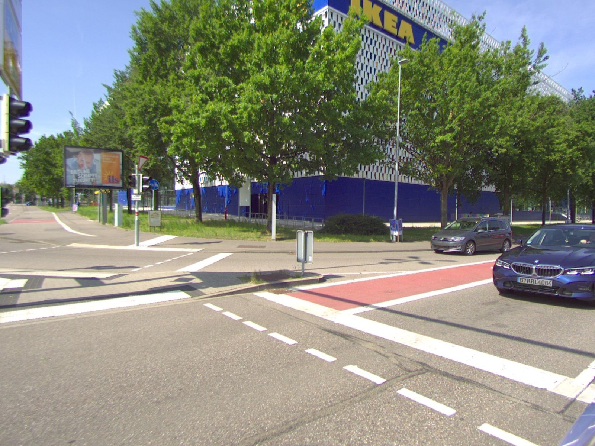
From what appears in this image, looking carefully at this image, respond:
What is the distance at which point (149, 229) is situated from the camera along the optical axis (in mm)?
22072

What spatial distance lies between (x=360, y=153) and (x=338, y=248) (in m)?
7.16

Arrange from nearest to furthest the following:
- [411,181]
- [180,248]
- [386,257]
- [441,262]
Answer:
[441,262], [386,257], [180,248], [411,181]

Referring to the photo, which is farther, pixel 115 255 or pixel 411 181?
pixel 411 181

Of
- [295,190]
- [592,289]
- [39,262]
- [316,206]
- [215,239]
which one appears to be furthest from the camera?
[295,190]

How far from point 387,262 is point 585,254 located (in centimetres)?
625

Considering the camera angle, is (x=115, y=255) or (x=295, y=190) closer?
(x=115, y=255)

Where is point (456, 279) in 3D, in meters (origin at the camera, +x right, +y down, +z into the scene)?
(3.95, 1.36, 9.09)

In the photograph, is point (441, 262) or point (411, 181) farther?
point (411, 181)

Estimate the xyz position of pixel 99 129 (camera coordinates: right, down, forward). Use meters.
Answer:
(-19.65, -8.93, 37.24)

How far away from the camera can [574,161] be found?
28802mm

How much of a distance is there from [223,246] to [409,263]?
8.32 meters

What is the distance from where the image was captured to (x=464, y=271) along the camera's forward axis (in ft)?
34.3

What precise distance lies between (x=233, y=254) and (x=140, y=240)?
648 centimetres

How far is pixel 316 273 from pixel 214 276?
241cm

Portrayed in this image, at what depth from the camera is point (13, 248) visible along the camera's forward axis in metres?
14.6

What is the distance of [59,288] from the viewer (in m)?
7.27

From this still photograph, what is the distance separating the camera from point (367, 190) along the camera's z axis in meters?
41.2

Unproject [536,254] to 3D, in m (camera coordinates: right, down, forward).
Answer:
(4.43, 0.56, 6.74)

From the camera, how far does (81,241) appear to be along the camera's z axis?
1747 cm

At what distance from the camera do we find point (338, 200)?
38437mm

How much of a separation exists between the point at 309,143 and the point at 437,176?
11134 millimetres

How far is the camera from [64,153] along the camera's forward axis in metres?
25.7
